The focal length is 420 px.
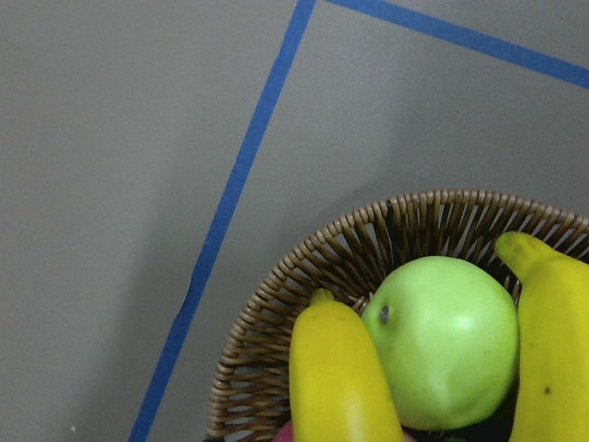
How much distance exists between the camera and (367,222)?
0.202 meters

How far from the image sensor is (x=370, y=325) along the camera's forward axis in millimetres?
171

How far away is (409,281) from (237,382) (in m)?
0.103

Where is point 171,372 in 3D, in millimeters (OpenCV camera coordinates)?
(-72, 90, 249)

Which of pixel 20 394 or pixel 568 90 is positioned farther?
pixel 20 394

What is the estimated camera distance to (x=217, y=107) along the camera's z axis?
0.805 ft

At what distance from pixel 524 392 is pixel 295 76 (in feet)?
0.615

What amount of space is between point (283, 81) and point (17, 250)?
0.622 ft

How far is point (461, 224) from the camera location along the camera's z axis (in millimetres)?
204

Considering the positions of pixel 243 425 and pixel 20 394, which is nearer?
pixel 243 425

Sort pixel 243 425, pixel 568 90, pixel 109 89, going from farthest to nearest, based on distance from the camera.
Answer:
pixel 109 89, pixel 568 90, pixel 243 425

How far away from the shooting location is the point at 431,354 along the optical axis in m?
0.151

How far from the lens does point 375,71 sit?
238 millimetres

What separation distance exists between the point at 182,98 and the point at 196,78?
0.014 metres

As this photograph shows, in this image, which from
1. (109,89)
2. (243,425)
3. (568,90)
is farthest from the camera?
(109,89)

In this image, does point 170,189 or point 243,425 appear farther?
point 170,189

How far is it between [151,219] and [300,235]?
0.290ft

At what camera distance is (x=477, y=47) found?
232mm

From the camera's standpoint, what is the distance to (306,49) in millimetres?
241

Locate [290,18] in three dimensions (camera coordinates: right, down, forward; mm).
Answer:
(-2, -114, 241)

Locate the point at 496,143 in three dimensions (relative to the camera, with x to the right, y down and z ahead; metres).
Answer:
(0.110, -0.042, 0.232)

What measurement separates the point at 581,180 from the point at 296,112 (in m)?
0.159

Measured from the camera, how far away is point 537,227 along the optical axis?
0.631ft
